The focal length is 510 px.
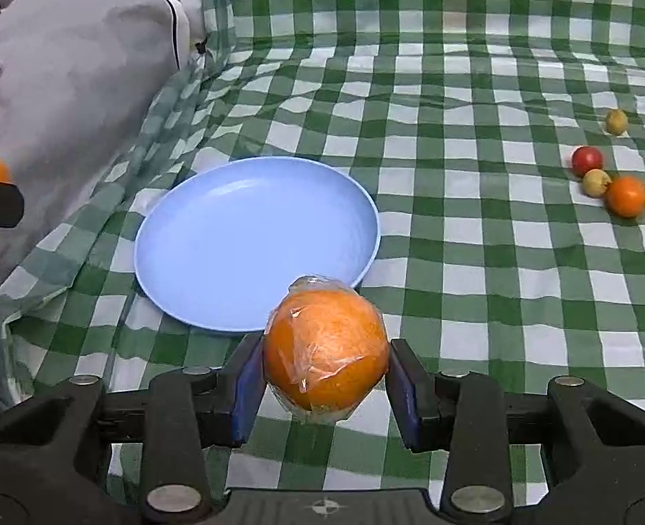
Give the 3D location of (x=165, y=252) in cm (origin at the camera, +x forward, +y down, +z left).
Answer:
(41.5, -0.8, 13.1)

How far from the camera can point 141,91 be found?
0.54 meters

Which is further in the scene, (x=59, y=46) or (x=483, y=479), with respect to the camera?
(x=59, y=46)

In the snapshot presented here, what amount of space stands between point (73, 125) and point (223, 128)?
6.40 inches

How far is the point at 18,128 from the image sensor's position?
0.39 m

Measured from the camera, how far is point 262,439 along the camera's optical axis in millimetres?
309

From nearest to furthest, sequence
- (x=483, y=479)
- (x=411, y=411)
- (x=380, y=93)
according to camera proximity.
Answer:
(x=483, y=479), (x=411, y=411), (x=380, y=93)

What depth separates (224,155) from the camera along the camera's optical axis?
1.615 ft

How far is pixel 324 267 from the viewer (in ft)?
1.30

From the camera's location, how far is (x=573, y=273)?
1.221 feet

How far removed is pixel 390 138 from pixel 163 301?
283 mm

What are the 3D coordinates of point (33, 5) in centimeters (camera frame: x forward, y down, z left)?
(47.3, -29.3, 34.1)

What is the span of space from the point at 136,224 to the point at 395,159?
0.832 ft

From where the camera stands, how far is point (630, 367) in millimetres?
309

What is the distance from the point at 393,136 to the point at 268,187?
5.72 inches

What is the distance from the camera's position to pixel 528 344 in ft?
1.10

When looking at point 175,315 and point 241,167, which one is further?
point 241,167

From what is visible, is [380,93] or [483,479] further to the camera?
[380,93]

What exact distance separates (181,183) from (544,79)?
1.452 feet

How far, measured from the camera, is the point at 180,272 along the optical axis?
40.2cm

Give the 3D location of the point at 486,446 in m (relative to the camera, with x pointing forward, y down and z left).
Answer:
(0.070, 0.028, -0.024)

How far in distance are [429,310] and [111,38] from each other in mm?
445

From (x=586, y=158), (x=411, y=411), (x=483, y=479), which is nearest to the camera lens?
(x=483, y=479)
